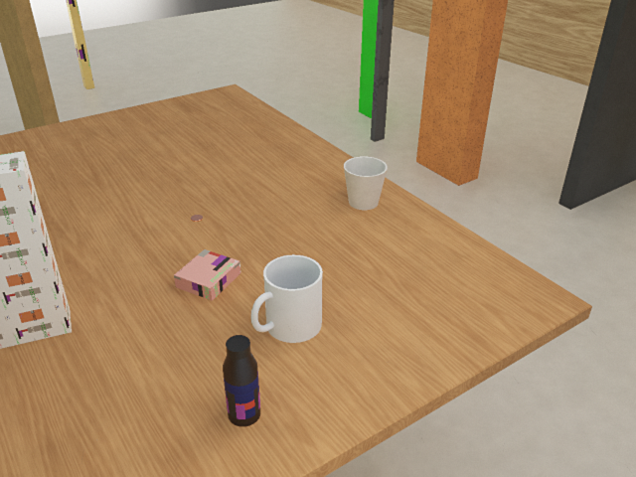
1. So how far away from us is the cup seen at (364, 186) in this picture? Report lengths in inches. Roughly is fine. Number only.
48
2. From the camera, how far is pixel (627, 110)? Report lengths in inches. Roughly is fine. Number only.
98
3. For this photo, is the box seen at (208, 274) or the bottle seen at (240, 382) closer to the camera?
bottle
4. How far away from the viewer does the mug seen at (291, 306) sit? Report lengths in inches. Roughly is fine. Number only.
35
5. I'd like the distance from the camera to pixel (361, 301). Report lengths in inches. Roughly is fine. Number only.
40
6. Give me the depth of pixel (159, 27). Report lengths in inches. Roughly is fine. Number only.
192
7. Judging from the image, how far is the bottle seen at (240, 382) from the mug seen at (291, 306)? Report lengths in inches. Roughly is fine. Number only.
7
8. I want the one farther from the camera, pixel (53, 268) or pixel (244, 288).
pixel (244, 288)
